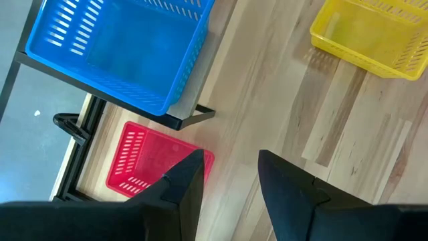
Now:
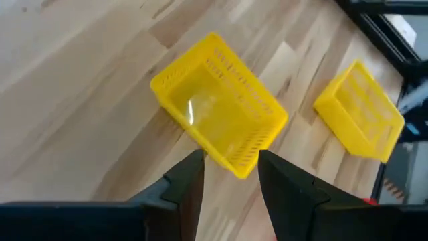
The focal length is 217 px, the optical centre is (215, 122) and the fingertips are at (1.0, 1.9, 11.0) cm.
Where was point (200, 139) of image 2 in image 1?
[361, 58]
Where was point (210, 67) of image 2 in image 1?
out of view
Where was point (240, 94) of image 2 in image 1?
[389, 5]
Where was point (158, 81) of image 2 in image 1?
[317, 24]
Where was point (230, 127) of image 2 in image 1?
[384, 41]
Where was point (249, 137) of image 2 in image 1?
[410, 43]
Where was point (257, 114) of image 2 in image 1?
[414, 18]
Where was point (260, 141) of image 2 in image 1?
[426, 42]
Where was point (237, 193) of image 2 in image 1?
[410, 93]
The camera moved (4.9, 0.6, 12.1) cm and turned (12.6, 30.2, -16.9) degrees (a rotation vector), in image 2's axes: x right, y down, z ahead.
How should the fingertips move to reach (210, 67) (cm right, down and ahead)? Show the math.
In image 1: out of view, so can't triangulate
Depth by eye ≈ 31.7 cm
Right of the camera = (x - centre x) * depth / focal length = (210 - 215) * 31.7 / 217 = -0.7 cm
Down from the camera = (y - centre y) * depth / focal length = (67 - 122) * 31.7 / 217 = -8.0 cm
From the fingertips = (right, down, depth) - fingertips = (-0.7, -8.0, 31.7) - (1.0, 1.9, 11.0) = (-1.7, -9.9, 20.7) cm
Between the fingers? no
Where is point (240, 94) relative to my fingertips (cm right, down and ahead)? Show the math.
In image 1: (389, 5)
Lens distortion: small, but there's too little parallax to triangulate reliably
Depth by eye ≈ 31.8 cm
Right of the camera = (x - centre x) * depth / focal length = (240 - 215) * 31.8 / 217 = 3.7 cm
Down from the camera = (y - centre y) * depth / focal length = (94 - 122) * 31.8 / 217 = -4.1 cm
From the fingertips = (right, down, depth) - fingertips = (3.7, -4.1, 31.8) - (1.0, 1.9, 11.0) = (2.7, -6.0, 20.8) cm
Between the fingers? no
